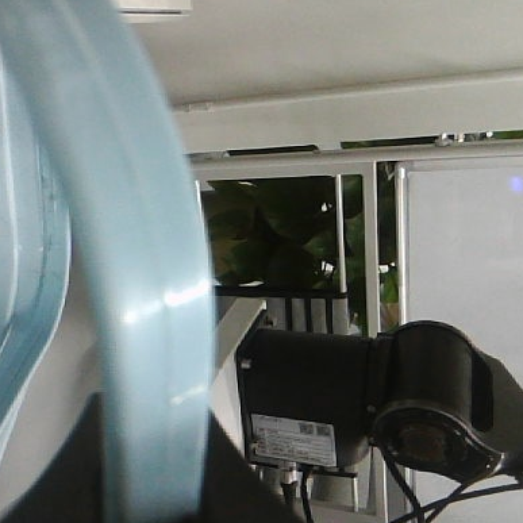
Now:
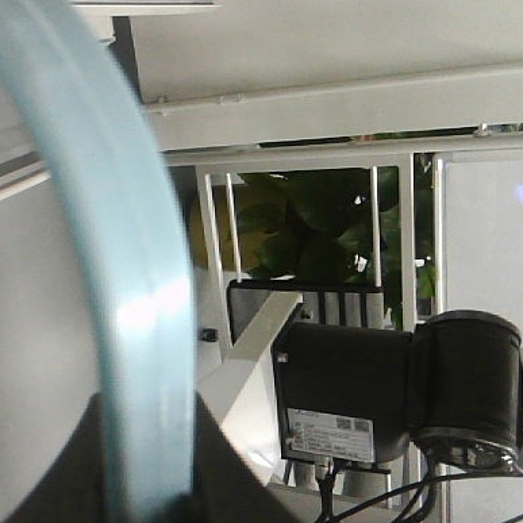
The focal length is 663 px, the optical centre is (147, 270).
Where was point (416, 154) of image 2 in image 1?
[380, 163]
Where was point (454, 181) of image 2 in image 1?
[417, 189]
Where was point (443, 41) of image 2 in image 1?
[406, 51]
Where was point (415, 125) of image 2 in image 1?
[379, 133]
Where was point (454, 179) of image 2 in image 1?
[416, 187]
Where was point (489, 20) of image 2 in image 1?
[450, 32]
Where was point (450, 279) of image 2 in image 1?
[413, 285]
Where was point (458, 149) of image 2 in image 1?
[419, 158]
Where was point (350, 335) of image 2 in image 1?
[313, 341]
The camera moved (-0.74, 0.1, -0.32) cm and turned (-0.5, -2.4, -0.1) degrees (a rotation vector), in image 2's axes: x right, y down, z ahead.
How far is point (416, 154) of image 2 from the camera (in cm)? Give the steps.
Match in image 1: (380, 163)
Lens distortion: small
Without the rotation = (380, 163) rotated by (0.5, 2.4, 0.1) degrees = (412, 156)
Disparity in x = 412 − 416 = -4 px, too small to triangulate
Estimated depth ≈ 107.7 cm
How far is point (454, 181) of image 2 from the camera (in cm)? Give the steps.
Match in image 1: (417, 189)
Lens distortion: small
Without the rotation = (417, 189) rotated by (0.5, 2.4, 0.1) degrees = (450, 182)
Disparity in x = 450 − 454 = -4 px, too small to triangulate
Estimated depth ≈ 111.0 cm
